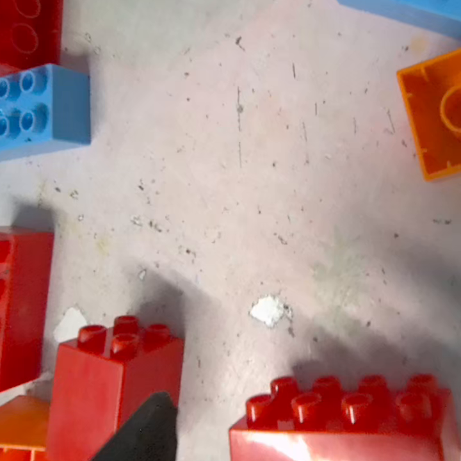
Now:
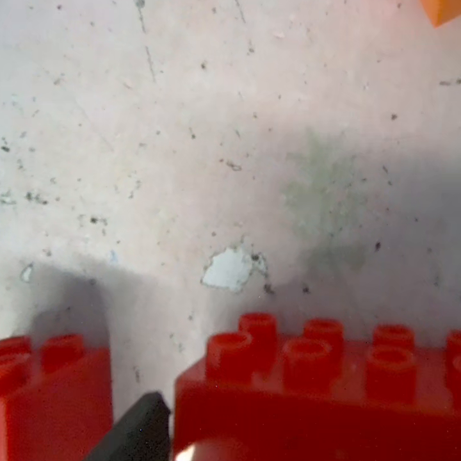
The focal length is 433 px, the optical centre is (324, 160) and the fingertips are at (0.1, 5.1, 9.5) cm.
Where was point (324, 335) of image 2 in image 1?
[322, 388]
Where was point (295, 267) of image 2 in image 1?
[310, 322]
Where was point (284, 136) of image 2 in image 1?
[319, 228]
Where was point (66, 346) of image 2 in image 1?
[159, 333]
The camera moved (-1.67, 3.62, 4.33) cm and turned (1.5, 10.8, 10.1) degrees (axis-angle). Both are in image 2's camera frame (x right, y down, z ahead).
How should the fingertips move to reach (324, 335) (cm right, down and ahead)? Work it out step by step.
In image 1: (322, 388)
Lens distortion: small, but non-square pixels can throw off triangulation
Depth by eye ~ 9.7 cm
Right of the camera ~ 0.0 cm
Down from the camera ~ 3.6 cm
Offset = (right, down, depth) - fingertips = (0.0, 3.6, 9.7) - (0.1, 5.1, 9.5) = (-0.1, -1.5, 0.2) cm
Between the fingers? maybe
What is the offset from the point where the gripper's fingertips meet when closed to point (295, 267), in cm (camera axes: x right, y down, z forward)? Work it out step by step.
In image 1: (310, 322)
Lens distortion: small, but non-square pixels can throw off triangulation
Depth by eye ~ 11.0 cm
Right of the camera ~ -0.7 cm
Down from the camera ~ 2.5 cm
Offset = (right, down, depth) - fingertips = (-0.7, 2.5, 11.0) - (0.1, 5.1, 9.5) = (-0.8, -2.6, 1.5) cm
Between the fingers? no
